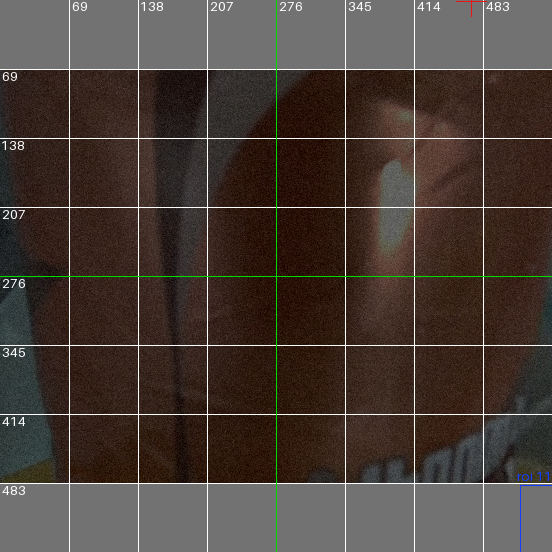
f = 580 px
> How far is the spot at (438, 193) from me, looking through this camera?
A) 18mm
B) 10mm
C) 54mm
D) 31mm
C
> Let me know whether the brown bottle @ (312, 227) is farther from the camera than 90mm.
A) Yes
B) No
B
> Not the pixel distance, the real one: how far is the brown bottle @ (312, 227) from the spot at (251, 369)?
14mm.
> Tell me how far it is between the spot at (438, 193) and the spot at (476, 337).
16mm.
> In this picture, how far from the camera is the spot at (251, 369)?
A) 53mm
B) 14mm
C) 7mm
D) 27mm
A
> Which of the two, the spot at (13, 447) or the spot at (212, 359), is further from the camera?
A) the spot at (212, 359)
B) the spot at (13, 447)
B
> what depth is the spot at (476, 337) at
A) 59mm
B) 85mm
A
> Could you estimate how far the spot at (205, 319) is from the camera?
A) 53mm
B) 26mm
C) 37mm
A
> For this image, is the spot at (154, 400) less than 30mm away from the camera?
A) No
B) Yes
A
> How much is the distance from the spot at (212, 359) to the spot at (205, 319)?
4mm.
